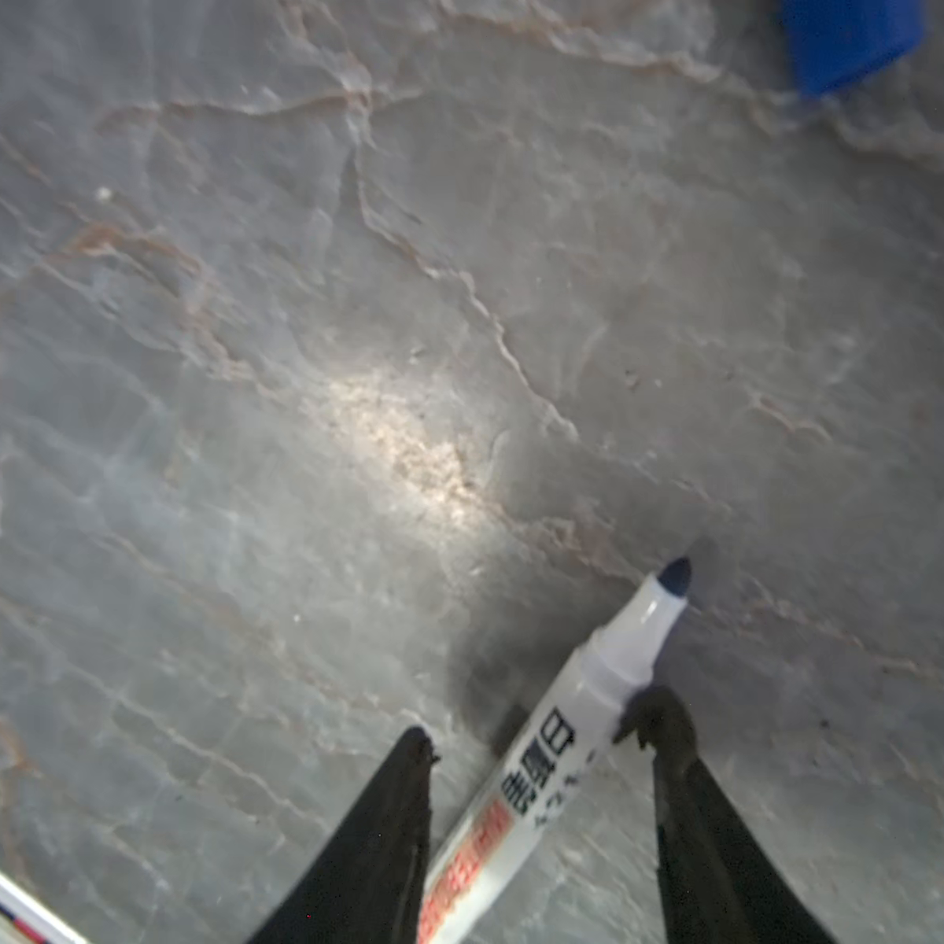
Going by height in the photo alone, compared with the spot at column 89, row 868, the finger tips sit higher.
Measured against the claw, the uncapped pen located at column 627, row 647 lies right.
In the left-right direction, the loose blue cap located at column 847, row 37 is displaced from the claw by 1.4 inches to the right.
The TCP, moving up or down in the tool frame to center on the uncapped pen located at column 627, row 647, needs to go 0.7 inches up.
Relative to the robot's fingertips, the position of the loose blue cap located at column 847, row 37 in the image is higher.
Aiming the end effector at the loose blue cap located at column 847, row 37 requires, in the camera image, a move up.
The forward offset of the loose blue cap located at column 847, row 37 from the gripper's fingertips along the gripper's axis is 0.5 inches.
